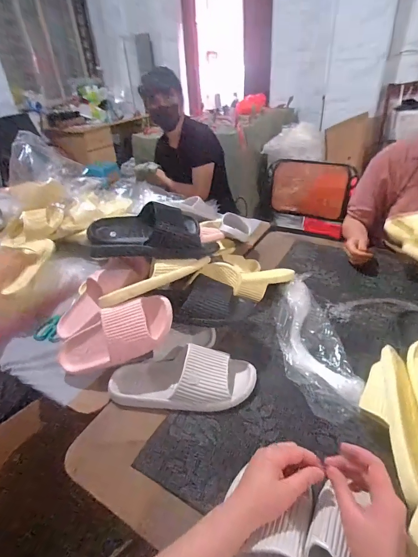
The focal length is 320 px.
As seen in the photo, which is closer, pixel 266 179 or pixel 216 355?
pixel 216 355

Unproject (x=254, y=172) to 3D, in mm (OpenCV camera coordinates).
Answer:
(342, -806, 2391)

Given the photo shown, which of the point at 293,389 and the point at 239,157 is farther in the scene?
the point at 239,157

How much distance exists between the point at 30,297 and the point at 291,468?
0.736 metres

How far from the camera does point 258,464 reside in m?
0.421

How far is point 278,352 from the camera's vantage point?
69.8 cm

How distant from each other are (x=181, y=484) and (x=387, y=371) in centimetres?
37.7

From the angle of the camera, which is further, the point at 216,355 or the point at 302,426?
the point at 216,355

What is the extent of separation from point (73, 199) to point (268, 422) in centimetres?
94.2

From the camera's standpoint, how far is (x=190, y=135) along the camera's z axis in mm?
1427

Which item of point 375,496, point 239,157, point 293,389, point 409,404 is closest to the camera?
point 375,496

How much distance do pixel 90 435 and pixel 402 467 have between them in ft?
1.634

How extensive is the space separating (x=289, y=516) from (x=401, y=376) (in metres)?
0.299

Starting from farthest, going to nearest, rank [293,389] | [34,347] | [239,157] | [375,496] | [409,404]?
1. [239,157]
2. [34,347]
3. [293,389]
4. [409,404]
5. [375,496]

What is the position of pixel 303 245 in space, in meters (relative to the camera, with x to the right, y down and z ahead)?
(0.314, -0.110, 1.052)

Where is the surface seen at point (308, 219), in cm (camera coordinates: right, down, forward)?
(71.7, -42.8, 229.1)

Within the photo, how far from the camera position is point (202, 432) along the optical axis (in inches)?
21.76

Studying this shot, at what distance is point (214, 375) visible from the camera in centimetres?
60.1

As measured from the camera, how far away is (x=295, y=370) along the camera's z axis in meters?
0.646

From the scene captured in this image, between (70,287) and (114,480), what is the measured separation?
0.607 metres

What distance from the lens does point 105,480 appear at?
0.499m

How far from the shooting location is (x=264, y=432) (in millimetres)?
557

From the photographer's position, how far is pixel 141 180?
150.3 cm
